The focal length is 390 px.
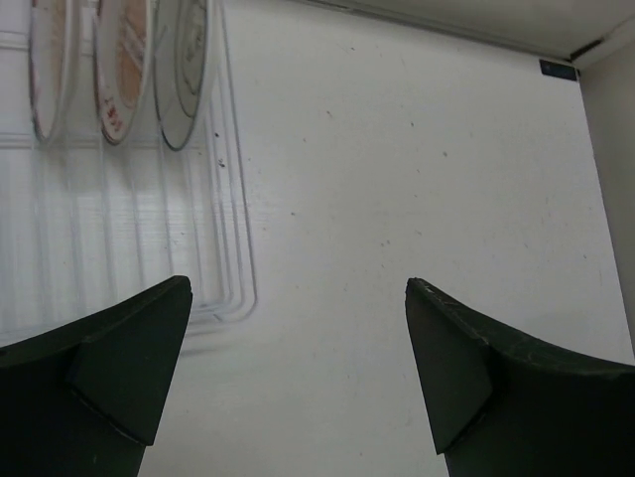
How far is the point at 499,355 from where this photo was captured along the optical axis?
0.247 ft

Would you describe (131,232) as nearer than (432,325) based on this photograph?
No

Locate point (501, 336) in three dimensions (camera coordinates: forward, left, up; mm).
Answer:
(87, -43, -21)

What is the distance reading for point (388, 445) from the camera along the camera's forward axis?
0.505 metres

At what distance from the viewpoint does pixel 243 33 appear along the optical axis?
51.9cm

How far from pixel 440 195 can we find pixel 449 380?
541 mm

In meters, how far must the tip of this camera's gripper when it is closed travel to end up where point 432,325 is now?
0.054

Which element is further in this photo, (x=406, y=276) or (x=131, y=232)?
(x=406, y=276)

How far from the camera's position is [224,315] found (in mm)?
453

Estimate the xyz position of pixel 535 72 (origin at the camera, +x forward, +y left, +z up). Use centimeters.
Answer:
(74.5, -43.6, 32.9)

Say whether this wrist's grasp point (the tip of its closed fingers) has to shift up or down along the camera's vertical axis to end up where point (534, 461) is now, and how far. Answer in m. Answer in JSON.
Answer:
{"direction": "down", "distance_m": 0.021}

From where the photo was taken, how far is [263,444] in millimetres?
446

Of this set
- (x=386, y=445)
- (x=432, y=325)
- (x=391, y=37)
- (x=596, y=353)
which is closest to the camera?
(x=432, y=325)

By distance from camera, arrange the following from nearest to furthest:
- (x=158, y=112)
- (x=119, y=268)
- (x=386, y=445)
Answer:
1. (x=119, y=268)
2. (x=158, y=112)
3. (x=386, y=445)

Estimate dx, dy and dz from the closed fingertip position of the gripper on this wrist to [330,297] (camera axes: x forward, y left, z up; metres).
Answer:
(0.357, -0.032, -0.055)

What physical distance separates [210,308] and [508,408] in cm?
40.9

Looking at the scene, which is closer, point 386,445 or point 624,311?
point 386,445

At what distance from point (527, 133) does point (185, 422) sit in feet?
2.372

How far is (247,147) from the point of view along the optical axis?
495mm

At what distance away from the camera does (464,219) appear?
2.019ft

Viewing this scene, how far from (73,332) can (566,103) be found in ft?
3.045

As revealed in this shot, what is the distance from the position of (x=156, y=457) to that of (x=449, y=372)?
0.409 metres

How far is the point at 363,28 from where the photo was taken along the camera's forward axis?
600 mm

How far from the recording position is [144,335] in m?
0.110

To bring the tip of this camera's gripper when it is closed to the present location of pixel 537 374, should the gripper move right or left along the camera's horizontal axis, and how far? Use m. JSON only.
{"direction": "right", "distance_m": 0.042}

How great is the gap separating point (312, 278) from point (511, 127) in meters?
0.478

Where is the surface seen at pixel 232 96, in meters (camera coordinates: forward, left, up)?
(0.498, 0.099, 0.186)
